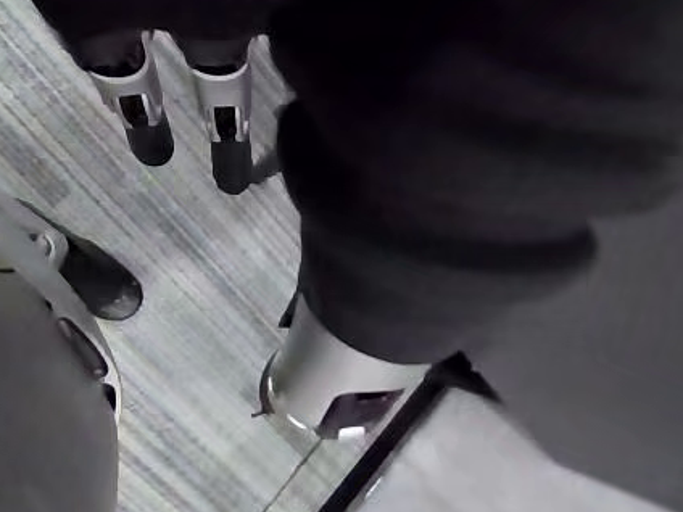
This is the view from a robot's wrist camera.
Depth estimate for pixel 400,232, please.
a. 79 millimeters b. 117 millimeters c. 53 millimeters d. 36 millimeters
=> a
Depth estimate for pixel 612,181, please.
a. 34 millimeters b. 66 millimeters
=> b
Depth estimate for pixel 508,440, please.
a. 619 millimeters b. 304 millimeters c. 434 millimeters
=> a
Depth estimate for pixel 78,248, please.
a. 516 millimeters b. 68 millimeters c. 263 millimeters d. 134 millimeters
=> a
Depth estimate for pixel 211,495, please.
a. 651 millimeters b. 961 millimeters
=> a
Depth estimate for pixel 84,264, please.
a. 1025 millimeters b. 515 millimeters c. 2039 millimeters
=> b
